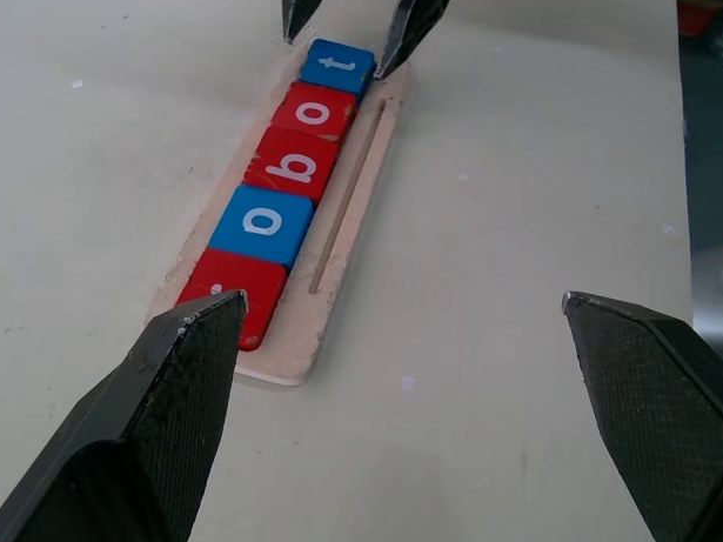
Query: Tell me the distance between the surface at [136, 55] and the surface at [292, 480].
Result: Roughly 0.226 metres in a straight line.
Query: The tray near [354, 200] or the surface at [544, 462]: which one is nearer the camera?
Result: It's the surface at [544, 462].
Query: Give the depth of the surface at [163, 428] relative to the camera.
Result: It's 0.064 metres away.
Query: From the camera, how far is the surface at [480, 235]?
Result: Close to 0.196 metres.
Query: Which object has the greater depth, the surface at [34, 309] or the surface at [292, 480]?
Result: The more distant is the surface at [34, 309].
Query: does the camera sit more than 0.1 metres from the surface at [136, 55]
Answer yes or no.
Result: yes
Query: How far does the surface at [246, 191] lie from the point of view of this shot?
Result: Approximately 0.186 metres.
